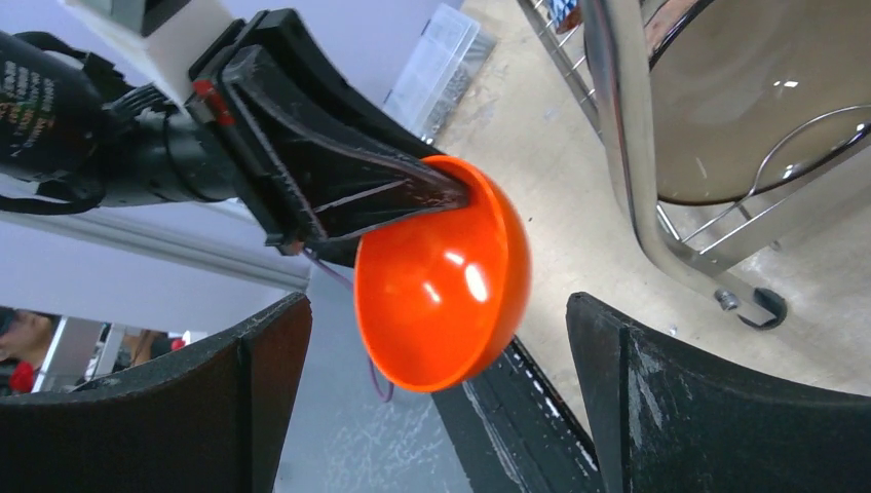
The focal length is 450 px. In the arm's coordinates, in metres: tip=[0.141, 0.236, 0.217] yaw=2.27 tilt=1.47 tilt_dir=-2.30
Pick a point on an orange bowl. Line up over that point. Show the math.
Orange bowl: at (443, 274)
Going straight down, the gripper lands at: (730, 381)
Gap right in the image: about -0.066 m
Gap up in the image: about 0.050 m
Image right, in the arm's axes = (cos(yaw), sin(yaw)) = (cos(2.27), sin(2.27)) = (-0.644, 0.765)
Image up, in the arm's axes = (-sin(yaw), cos(yaw)) = (-0.765, -0.644)
Move = gap right * image right + gap up * image up = -0.066 * (-0.644, 0.765) + 0.050 * (-0.765, -0.644) = (0.004, -0.083) m
Target = tip + move = (0.141, 0.236) + (0.004, -0.083) = (0.145, 0.153) m
Length of the move = sqrt(0.004^2 + (-0.083)^2) = 0.083 m
Lined up before the move (within 0.02 m)? 0.083 >= 0.02, so no
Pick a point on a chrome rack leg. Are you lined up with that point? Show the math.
Chrome rack leg: at (621, 138)
Going straight down, the gripper lands at: (730, 381)
Gap right in the image: about 0.066 m (measured parallel to the ground, though from here the point appears left of the landing spot)
Gap up in the image: about 0.031 m
Image right, in the arm's axes = (cos(yaw), sin(yaw)) = (cos(2.27), sin(2.27)) = (-0.644, 0.765)
Image up, in the arm's axes = (-sin(yaw), cos(yaw)) = (-0.765, -0.644)
Move = gap right * image right + gap up * image up = 0.066 * (-0.644, 0.765) + 0.031 * (-0.765, -0.644) = (-0.066, 0.031) m
Target = tip + move = (0.141, 0.236) + (-0.066, 0.031) = (0.075, 0.267) m
Length of the move = sqrt((-0.066)^2 + 0.031^2) = 0.073 m
Lined up (within 0.02 m)? 0.073 >= 0.02, so no
